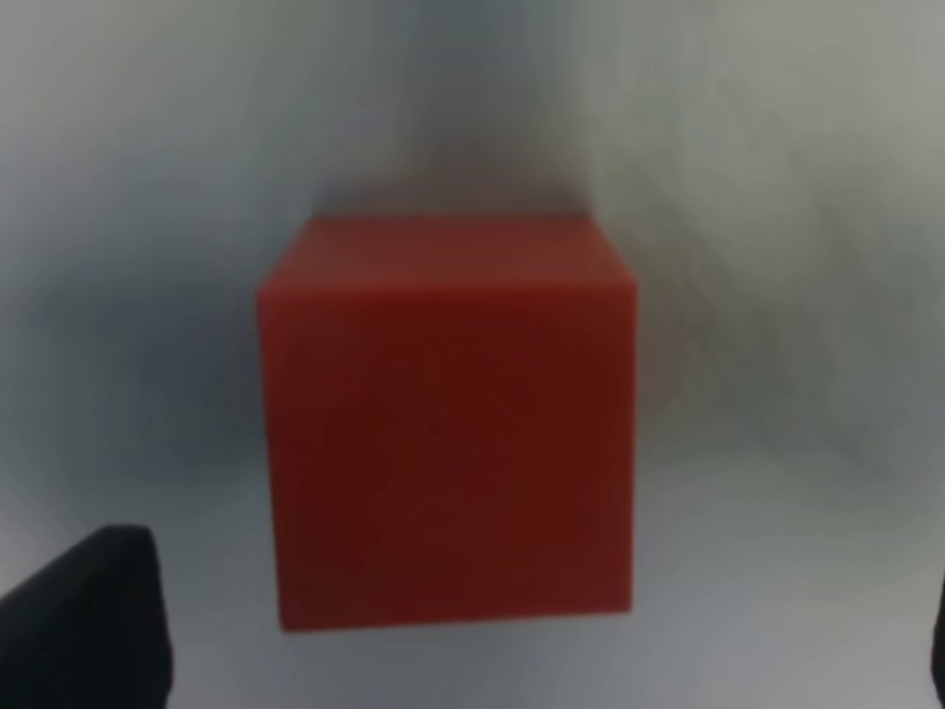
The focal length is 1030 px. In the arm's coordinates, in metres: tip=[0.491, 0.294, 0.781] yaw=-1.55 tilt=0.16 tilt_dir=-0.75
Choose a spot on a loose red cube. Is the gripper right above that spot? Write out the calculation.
Loose red cube: pixel (446, 420)
Where the gripper would land: (566, 558)
Error right in the image ≈ -0.014 m
Error up in the image ≈ 0.020 m
Image right, in the arm's axes = (cos(yaw), sin(yaw)) = (cos(-1.55), sin(-1.55)) = (0.021, -1.000)
Image up, in the arm's axes = (-sin(yaw), cos(yaw)) = (1.000, 0.021)
Move = error right × image right + error up × image up = -0.014 × (0.021, -1.000) + 0.020 × (1.000, 0.021) = (0.020, 0.014) m
New position = tip + move = (0.491, 0.294) + (0.020, 0.014) = (0.511, 0.308) m
Length of the move = √(0.020² + 0.014²) = 0.024 m
Lined up (within 0.02 m)? 0.024 ≥ 0.02, so no
